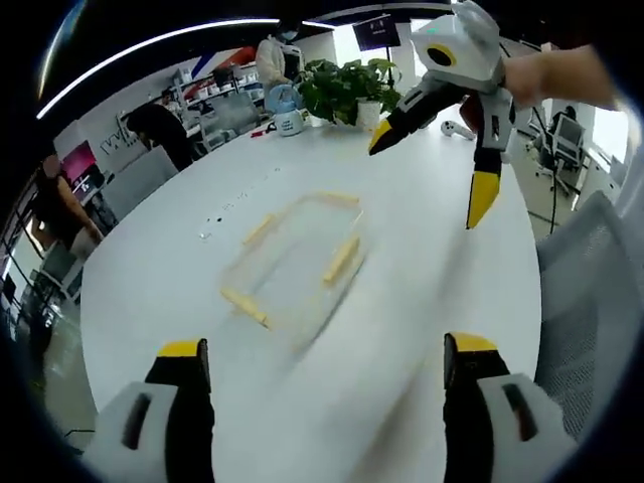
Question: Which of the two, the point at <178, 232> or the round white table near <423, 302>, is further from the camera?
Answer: The point at <178, 232>.

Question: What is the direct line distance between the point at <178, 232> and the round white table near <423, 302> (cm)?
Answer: 50 cm.

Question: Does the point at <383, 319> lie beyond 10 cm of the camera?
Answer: Yes.

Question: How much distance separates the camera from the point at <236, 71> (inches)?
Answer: 106 in.

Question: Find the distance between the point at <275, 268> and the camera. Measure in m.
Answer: 0.30 m.

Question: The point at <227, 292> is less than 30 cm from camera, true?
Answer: Yes.

